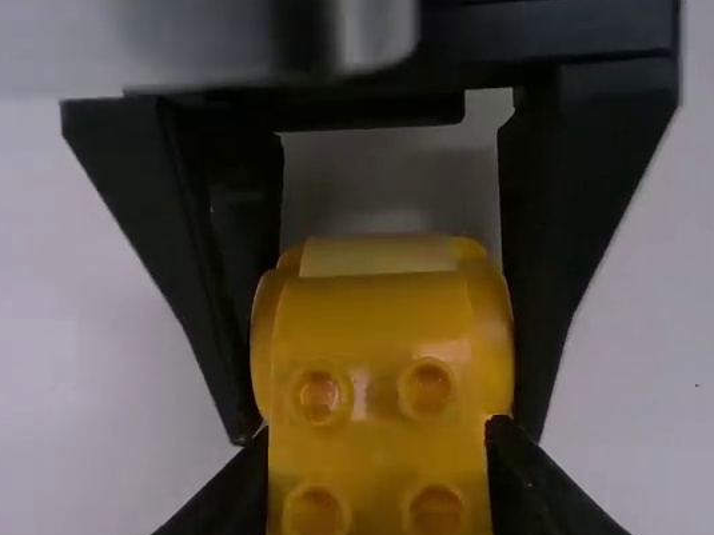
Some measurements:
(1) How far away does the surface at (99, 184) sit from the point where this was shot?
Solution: 8.9 cm
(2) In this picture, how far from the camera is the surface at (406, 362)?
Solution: 8.1 cm
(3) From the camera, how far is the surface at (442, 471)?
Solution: 7.7 cm
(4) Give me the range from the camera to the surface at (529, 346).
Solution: 9.6 cm
